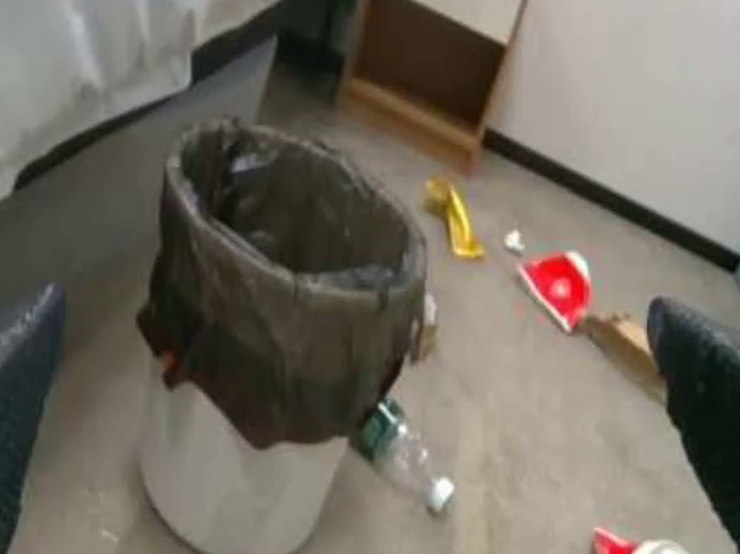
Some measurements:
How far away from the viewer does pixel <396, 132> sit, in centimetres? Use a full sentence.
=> In this image, the depth of pixel <396, 132> is roughly 186.1cm.
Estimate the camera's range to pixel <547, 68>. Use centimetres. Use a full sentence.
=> The range from the camera to pixel <547, 68> is 203.8cm.
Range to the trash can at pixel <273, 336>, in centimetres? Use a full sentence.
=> The trash can at pixel <273, 336> sits 53.1cm from the camera.
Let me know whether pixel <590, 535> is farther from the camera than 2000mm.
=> No
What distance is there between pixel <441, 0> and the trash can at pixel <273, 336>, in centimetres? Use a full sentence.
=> A string stretched from pixel <441, 0> to the trash can at pixel <273, 336> would measure 131.8cm.
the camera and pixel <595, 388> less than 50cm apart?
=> No
